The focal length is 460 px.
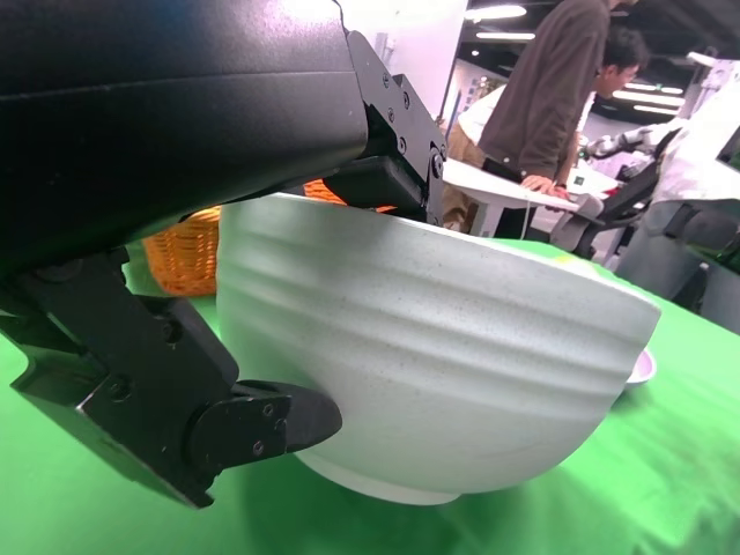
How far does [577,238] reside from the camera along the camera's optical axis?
1.862 metres

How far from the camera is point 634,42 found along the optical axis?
66.40 inches

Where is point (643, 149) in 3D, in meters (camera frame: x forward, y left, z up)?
(2.156, -1.277, 0.617)

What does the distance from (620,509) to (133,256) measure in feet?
1.385

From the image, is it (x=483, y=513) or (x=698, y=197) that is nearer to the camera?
(x=483, y=513)

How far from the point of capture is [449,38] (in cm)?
135.3

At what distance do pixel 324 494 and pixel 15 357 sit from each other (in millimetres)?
190

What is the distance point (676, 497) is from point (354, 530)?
220 mm

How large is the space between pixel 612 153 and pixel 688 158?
3.776ft

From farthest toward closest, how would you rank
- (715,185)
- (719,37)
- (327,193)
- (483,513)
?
1. (719,37)
2. (715,185)
3. (327,193)
4. (483,513)

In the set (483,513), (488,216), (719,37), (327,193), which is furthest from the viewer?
(719,37)

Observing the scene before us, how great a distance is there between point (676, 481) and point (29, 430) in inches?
15.14

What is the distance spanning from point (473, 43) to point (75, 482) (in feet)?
21.001

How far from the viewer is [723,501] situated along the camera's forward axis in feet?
0.976

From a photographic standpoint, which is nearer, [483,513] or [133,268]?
[483,513]

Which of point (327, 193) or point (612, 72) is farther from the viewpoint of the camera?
point (612, 72)

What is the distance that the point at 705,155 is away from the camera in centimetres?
113.1

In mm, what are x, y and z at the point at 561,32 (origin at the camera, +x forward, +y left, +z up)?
(1459, -598, 798)

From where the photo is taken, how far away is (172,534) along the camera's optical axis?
0.603ft

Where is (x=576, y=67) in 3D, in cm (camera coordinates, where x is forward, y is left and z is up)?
(145.7, -64.5, 68.3)

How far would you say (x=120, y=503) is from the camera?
19.0 cm

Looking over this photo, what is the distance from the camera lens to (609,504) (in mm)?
266

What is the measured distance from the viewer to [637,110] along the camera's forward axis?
537.3 centimetres
